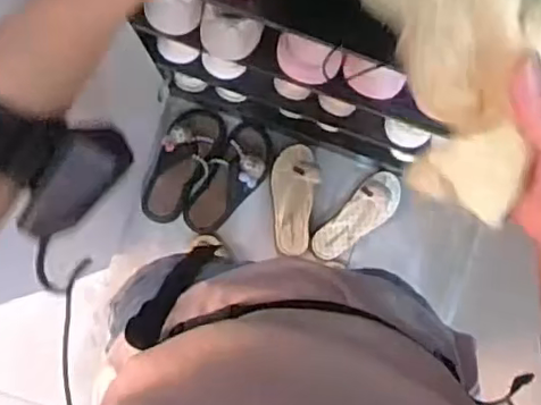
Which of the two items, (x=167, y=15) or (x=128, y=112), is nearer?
(x=167, y=15)

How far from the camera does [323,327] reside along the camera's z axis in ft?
1.58

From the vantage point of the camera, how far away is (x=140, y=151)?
1.48 meters

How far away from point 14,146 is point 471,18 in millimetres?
236

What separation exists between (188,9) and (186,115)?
1.857 feet

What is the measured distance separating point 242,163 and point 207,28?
548 millimetres

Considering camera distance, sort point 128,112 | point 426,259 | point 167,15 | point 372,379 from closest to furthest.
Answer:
point 372,379, point 167,15, point 128,112, point 426,259

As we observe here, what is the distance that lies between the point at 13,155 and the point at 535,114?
258mm

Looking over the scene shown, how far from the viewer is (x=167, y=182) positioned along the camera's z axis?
1.52 m

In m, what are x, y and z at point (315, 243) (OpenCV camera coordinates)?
(0.103, 0.093, 1.537)

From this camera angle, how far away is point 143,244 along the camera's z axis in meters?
1.55

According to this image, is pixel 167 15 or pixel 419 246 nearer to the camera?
pixel 167 15

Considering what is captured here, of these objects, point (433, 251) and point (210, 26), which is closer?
point (210, 26)

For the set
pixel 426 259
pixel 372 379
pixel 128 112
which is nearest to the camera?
pixel 372 379

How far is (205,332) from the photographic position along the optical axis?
49.5 centimetres

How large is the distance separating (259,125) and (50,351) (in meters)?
0.67

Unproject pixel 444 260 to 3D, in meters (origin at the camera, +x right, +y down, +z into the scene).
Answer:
(0.402, 0.134, 1.538)

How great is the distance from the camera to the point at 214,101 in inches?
58.41

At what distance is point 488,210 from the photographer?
0.36 m

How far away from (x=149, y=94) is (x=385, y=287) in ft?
3.13

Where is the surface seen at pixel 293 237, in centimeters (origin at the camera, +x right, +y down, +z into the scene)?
(5.3, 8.0, 153.4)

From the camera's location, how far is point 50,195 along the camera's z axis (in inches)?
14.12

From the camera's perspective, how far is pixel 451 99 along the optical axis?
35.7 cm
